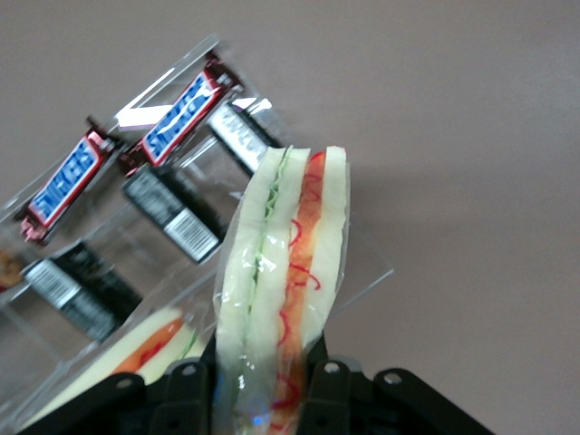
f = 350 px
pixel column 67, row 333 z-depth ... 39.6 centimeters.
the sandwich seen at column 281, row 289 z-depth ... 13.0 centimeters.
pixel column 164, row 179 z-depth ... 24.1 centimeters.
pixel column 139, row 362 z-depth ... 21.2 centimeters.
pixel column 545, row 275 z-depth ... 40.8 centimeters.
